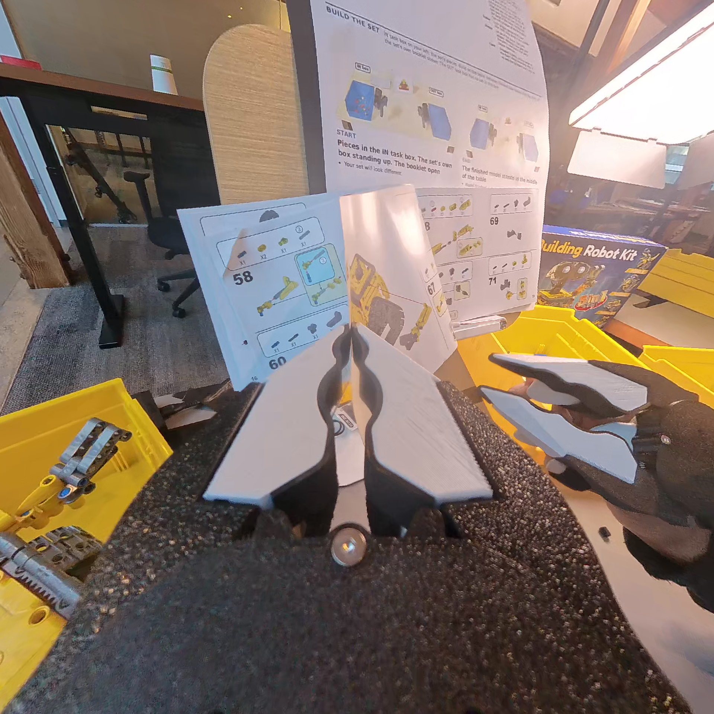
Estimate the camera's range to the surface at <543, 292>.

22.2 in.

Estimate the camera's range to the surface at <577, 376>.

8.2 in.

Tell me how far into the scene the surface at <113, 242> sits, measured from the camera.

99.1 in.

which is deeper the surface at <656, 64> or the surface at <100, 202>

The surface at <100, 202>.

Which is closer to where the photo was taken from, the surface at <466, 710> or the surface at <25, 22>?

The surface at <466, 710>.

